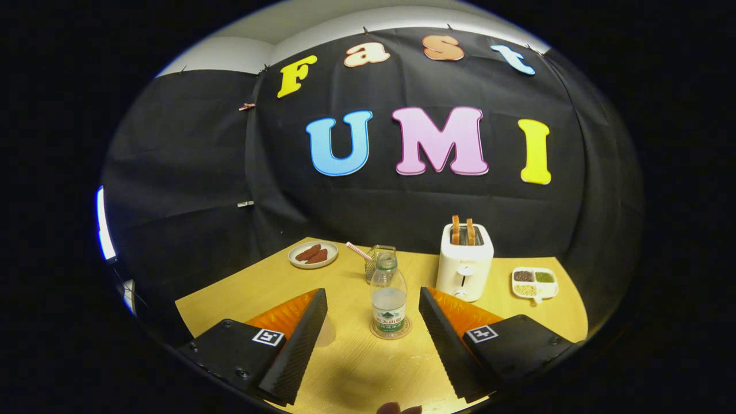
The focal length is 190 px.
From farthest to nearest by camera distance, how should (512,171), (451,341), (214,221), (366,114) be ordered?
(214,221) → (366,114) → (512,171) → (451,341)

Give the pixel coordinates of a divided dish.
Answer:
[535,283]

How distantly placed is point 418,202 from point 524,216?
437 mm

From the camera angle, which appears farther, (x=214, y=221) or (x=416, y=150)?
(x=214, y=221)

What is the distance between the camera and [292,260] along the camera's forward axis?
0.63 meters

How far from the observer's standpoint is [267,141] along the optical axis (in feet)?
2.95

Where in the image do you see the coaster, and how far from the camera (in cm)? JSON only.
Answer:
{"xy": [395, 336], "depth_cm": 29.6}

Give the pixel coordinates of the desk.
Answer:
(345, 368)

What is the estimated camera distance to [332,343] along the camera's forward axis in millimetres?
287

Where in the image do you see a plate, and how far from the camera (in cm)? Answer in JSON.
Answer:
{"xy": [329, 257], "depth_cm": 66.2}

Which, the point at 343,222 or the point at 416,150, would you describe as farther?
the point at 343,222

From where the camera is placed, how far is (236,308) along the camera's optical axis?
1.170 feet

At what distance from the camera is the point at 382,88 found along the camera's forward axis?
0.61 metres

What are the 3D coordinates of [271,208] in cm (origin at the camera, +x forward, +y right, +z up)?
(98.9, -59.1, 4.1)

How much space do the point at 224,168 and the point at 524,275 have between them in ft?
4.81

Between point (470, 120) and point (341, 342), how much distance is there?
0.84 m

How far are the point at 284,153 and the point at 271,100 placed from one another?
1.504ft

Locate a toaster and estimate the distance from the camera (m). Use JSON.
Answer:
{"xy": [464, 262], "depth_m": 0.338}

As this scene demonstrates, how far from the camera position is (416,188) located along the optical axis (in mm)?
682

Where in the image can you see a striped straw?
(359,252)

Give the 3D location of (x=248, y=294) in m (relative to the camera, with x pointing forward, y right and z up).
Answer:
(0.432, -0.379, -0.280)

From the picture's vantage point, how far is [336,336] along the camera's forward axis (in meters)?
0.31

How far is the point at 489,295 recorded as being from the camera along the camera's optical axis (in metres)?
0.37
